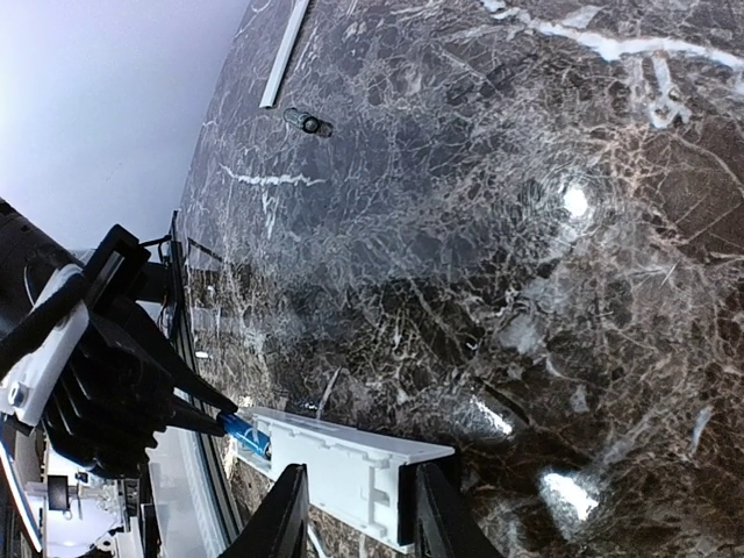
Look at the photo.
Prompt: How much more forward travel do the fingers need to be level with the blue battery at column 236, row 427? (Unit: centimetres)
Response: Around 7.2 cm forward.

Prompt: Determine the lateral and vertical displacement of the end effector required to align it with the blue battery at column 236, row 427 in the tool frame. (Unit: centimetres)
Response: Move the gripper 6.3 cm left and 5.8 cm down.

